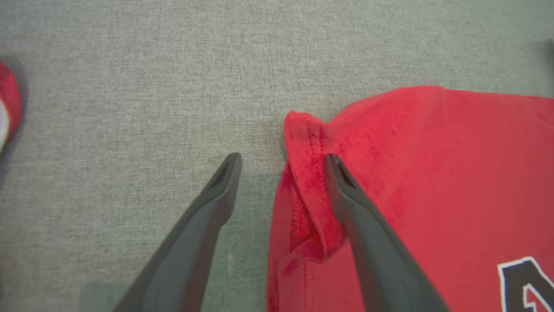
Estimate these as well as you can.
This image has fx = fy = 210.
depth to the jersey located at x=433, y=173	13.1 centimeters
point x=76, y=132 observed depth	10.6 centimeters
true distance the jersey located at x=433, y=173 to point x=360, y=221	9.3 centimeters
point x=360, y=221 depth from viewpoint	7.1 centimeters
